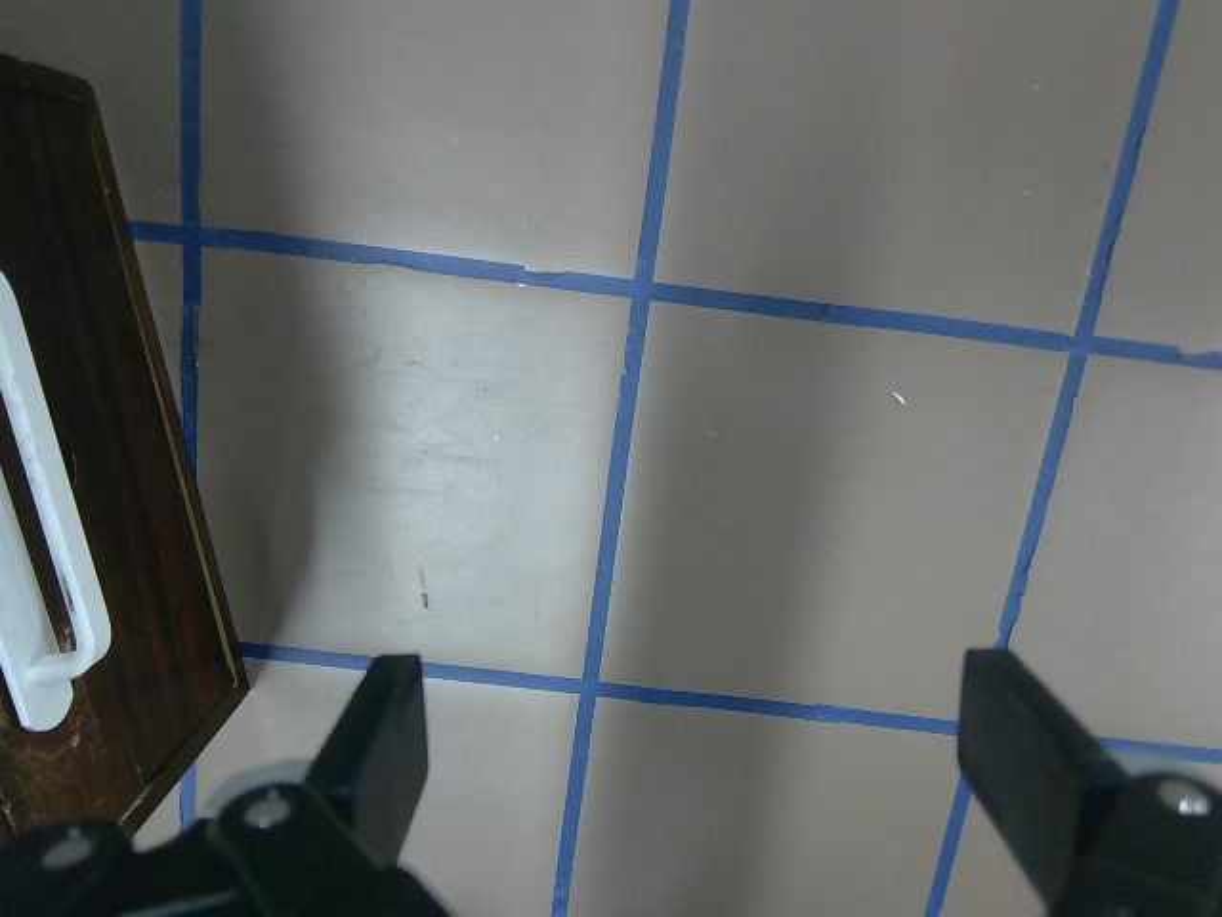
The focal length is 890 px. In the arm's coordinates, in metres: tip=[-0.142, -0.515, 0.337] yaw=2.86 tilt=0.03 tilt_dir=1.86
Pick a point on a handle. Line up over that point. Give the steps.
Handle: pixel (41, 673)
Where the gripper would land: (650, 383)
Error right in the picture ≈ -0.238 m
Error up in the picture ≈ -0.081 m
Picture right, in the arm's axes = (cos(yaw), sin(yaw)) = (cos(2.86), sin(2.86)) = (-0.961, 0.278)
Picture up, in the arm's axes = (-sin(yaw), cos(yaw)) = (-0.278, -0.961)
Move = error right × picture right + error up × picture up = -0.238 × (-0.961, 0.278) + (-0.081) × (-0.278, -0.961) = (0.251, 0.012) m
Goal = tip + move = (-0.142, -0.515) + (0.251, 0.012) = (0.109, -0.503) m
Distance to move = √(0.251² + 0.012²) = 0.251 m
Lined up already (within 0.02 m)? 0.251 ≥ 0.02, so no
